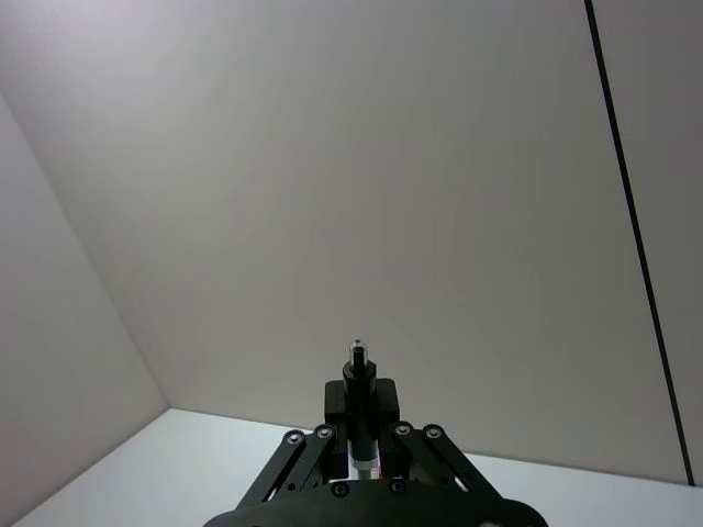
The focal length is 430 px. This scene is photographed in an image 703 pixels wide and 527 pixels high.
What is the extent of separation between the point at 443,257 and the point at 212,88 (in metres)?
0.344

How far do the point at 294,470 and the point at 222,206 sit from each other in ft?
1.686

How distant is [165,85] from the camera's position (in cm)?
56.7

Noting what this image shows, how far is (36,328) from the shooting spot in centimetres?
79.9

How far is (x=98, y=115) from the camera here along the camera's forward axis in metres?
0.676

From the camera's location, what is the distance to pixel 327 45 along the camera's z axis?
41.9cm

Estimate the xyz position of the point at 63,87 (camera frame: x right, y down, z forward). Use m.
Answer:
(-0.466, -0.288, 0.697)

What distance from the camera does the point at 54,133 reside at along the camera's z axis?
779 millimetres

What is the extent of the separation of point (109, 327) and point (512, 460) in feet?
2.631

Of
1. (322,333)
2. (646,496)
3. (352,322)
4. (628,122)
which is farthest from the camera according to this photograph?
(322,333)

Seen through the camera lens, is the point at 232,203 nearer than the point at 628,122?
No

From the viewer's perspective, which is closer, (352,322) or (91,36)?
(352,322)

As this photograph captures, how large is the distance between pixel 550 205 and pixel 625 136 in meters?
0.074

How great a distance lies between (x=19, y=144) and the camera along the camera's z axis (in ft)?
2.642

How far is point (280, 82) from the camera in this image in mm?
467

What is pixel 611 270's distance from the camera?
14.24 inches

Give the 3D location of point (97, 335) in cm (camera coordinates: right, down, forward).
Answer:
(-51.5, 14.6, 87.8)

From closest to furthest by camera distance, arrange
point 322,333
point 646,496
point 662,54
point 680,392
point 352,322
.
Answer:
point 662,54, point 680,392, point 646,496, point 352,322, point 322,333

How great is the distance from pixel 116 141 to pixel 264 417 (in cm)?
53.0

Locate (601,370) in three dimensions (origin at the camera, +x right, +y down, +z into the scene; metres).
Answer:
(0.237, 0.100, 0.403)

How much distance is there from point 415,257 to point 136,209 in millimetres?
510

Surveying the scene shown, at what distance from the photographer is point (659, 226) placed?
1.078 ft

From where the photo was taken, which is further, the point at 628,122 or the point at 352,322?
the point at 352,322
